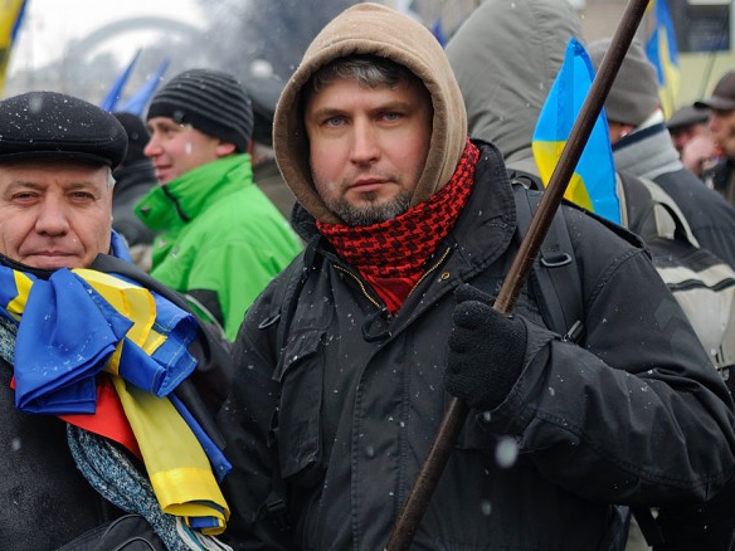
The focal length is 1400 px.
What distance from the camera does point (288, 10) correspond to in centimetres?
6356

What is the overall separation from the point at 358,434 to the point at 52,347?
22.1 inches

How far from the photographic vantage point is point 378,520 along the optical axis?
2.40 m

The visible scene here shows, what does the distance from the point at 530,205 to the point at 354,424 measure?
519 mm

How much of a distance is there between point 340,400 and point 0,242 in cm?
74

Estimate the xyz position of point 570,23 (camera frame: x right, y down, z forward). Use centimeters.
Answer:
(56, -70, 390)

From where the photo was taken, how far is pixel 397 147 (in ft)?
8.49

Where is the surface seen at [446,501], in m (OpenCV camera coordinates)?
(0.13, 0.38, 2.39)

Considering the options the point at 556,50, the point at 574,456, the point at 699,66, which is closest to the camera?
the point at 574,456

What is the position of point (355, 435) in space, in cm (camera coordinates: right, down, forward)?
(-2, 28, 245)

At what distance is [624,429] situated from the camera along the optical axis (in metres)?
2.27

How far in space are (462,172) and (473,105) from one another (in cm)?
136

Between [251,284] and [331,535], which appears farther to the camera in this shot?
[251,284]

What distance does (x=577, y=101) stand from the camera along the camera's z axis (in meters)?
3.51

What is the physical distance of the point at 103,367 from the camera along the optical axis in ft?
8.24

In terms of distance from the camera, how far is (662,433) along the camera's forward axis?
232cm

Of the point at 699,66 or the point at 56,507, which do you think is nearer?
the point at 56,507

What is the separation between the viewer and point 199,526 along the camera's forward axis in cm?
251

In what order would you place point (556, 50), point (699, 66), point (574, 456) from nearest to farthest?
point (574, 456), point (556, 50), point (699, 66)

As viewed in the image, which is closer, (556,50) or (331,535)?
(331,535)

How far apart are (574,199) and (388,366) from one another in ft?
3.54

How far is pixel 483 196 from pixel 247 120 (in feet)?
8.81

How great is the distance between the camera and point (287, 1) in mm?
63903
